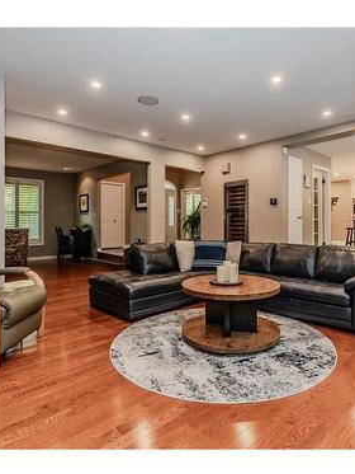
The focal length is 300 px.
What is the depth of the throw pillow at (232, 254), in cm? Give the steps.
Opposite edges: (237, 240), (237, 264)
Physical size ≈ 35.7 cm
Apparent size = 264 - 240 = 24 px
Depth = focal length · physical size / apparent size = 300 · 35.7 / 24 = 446.2 cm
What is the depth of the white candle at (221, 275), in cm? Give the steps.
Opposite edges: (222, 263), (222, 284)
Physical size ≈ 20.2 cm
Apparent size = 284 - 263 = 21 px
Depth = focal length · physical size / apparent size = 300 · 20.2 / 21 = 288.6 cm
